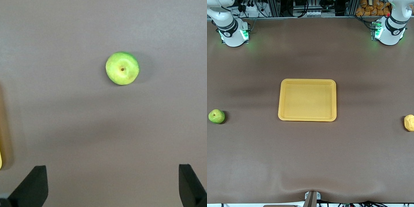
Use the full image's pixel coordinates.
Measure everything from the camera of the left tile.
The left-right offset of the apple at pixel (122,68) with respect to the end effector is 2 millimetres to the right.
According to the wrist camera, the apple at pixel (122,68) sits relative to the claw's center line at 62 millimetres up.
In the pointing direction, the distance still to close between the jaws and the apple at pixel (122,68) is 374 millimetres.
